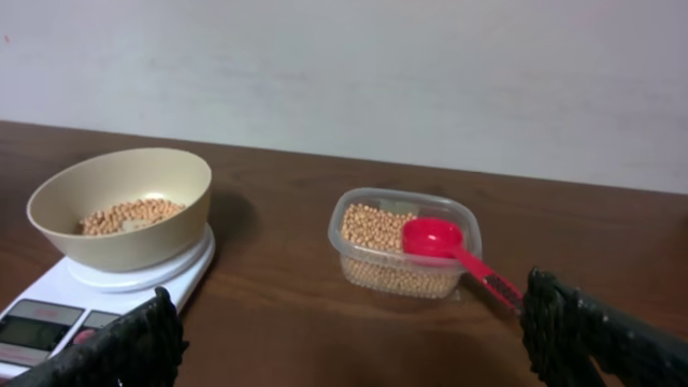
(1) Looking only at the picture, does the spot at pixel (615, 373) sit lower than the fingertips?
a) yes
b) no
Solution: a) yes
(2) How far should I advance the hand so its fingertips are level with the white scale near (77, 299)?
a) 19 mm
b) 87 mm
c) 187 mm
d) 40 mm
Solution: c) 187 mm
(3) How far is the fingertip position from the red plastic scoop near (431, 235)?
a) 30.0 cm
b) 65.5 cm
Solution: a) 30.0 cm
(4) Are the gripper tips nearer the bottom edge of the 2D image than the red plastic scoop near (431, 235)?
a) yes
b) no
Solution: a) yes
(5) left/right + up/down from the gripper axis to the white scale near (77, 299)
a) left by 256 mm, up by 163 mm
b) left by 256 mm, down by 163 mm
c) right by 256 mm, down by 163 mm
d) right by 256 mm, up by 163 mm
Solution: b) left by 256 mm, down by 163 mm
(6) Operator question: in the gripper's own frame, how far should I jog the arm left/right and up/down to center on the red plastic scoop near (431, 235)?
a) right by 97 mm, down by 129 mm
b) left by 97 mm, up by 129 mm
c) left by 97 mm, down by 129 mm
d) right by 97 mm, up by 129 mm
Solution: a) right by 97 mm, down by 129 mm
